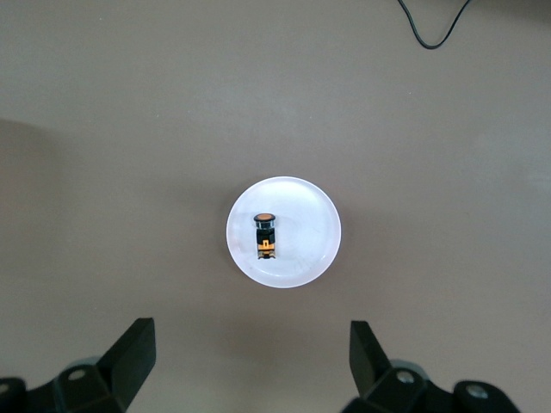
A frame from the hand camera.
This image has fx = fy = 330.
- Does the hand's line of travel pass the plate near (306, 221) at a distance of 0.031 meters or less? Write 1 for yes and 0 for no.
- 0
- if the hand moves 0.17 meters straight ahead, does it still fall short of the plate near (306, 221)
Write 1 for yes and 0 for no.
- 1
